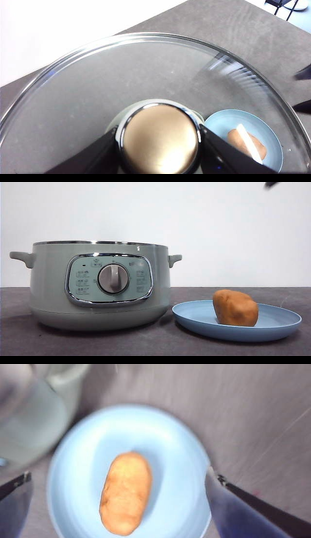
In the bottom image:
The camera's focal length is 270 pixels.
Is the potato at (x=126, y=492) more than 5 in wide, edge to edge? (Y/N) N
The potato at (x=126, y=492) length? 3.7 in
